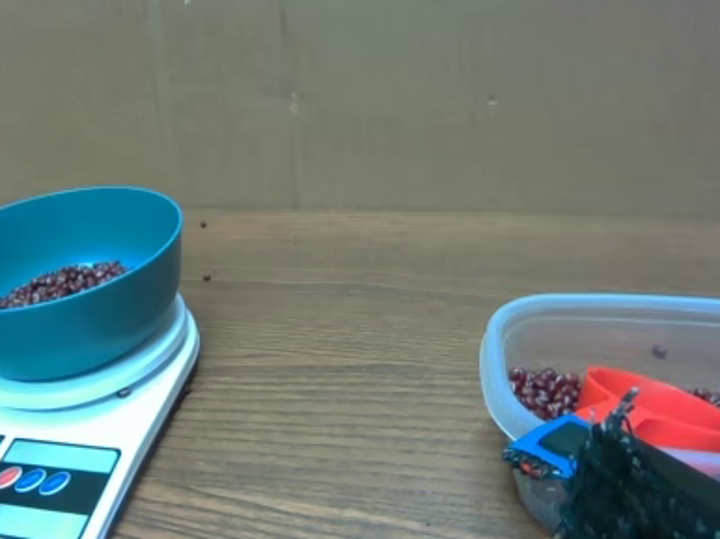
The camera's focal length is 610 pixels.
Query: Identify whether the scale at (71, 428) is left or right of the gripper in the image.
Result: Looks like left.
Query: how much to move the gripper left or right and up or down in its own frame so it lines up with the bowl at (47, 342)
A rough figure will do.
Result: To line the gripper up with the bowl at (47, 342) in its own frame, it should move 13 cm left and 12 cm down.
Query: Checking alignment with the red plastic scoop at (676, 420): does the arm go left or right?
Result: Looks like right.
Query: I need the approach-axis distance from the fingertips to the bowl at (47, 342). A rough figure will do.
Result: Looks like 20 cm.
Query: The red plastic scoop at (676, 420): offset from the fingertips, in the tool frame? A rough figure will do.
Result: Shift 18 cm right, 13 cm down and 15 cm forward.
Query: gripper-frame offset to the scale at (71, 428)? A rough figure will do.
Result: The hand-frame displacement from the fingertips to the scale at (71, 428) is 12 cm left, 17 cm down and 19 cm forward.
